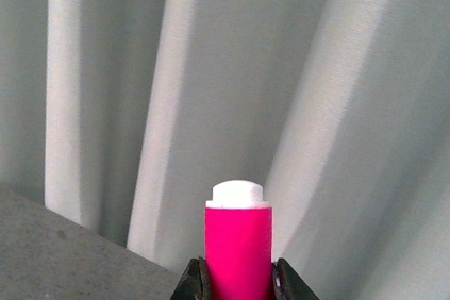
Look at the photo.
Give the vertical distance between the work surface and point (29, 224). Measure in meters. approximately 0.000 m
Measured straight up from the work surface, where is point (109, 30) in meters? approximately 0.225 m
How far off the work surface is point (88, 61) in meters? approximately 0.197 m
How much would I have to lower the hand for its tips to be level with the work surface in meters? approximately 0.251 m
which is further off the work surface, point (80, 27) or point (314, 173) point (80, 27)
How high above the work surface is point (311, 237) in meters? approximately 0.109 m
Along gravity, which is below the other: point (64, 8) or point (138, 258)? point (138, 258)
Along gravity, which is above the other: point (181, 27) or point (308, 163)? point (181, 27)
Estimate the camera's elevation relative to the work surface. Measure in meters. approximately 0.319 m
